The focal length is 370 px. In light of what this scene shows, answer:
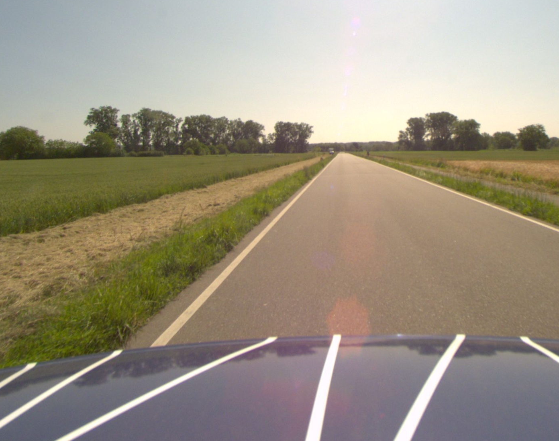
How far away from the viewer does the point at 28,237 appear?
1125 cm

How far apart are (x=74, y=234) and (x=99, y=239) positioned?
1.21 meters

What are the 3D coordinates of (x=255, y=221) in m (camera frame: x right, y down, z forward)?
(-0.47, -0.02, 8.69)

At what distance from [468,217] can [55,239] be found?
10.3 metres

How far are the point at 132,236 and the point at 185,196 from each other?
28.9 ft

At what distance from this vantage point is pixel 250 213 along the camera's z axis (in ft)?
29.2

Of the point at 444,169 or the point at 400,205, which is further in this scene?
the point at 444,169

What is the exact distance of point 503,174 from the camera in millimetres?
19482

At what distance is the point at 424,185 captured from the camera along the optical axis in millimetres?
16363

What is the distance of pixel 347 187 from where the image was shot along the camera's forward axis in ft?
51.5

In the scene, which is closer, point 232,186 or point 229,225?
point 229,225

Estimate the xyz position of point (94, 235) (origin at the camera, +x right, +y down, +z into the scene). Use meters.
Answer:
(-4.91, 0.29, 11.27)

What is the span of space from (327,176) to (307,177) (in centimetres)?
353

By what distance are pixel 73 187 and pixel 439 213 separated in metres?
19.7

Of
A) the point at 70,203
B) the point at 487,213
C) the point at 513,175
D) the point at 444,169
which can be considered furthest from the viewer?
the point at 444,169

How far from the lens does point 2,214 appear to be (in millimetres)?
11562

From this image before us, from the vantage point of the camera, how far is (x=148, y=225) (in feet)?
38.6

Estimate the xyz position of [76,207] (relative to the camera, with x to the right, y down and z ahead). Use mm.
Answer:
(-6307, -547, 13036)

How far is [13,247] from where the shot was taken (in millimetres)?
10005

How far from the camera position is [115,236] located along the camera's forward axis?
413 inches

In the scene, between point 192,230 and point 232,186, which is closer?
point 192,230

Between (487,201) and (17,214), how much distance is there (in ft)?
44.4

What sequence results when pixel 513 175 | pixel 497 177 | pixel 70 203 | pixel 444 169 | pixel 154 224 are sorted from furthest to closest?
pixel 444 169, pixel 497 177, pixel 513 175, pixel 70 203, pixel 154 224
